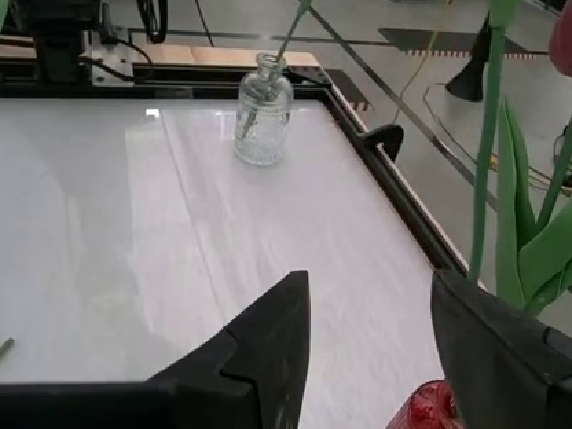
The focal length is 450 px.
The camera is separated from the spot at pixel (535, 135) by 2.67 meters.
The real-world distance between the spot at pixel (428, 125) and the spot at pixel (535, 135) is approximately 0.76 meters.
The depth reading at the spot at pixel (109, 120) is 0.60 meters.
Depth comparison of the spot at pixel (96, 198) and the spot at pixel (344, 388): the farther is the spot at pixel (96, 198).
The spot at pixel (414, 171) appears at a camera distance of 2.16 meters.
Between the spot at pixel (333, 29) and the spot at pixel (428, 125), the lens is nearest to the spot at pixel (428, 125).
